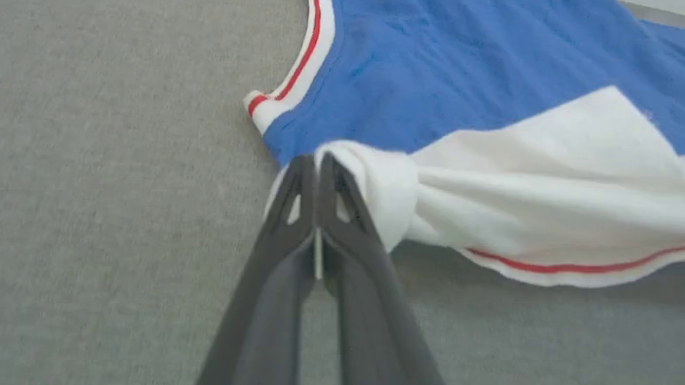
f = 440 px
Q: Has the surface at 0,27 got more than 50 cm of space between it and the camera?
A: nope
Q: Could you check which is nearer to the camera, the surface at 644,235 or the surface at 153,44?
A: surface at 644,235
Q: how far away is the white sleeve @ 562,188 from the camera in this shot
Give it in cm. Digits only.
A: 16.3
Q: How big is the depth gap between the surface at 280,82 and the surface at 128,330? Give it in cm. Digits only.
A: 8.1
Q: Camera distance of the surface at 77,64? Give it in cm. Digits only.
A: 21.9
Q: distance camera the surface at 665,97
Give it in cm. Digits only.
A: 30.8
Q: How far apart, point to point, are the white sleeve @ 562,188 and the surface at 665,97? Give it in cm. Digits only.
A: 21.5
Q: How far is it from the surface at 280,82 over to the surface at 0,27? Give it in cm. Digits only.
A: 17.0
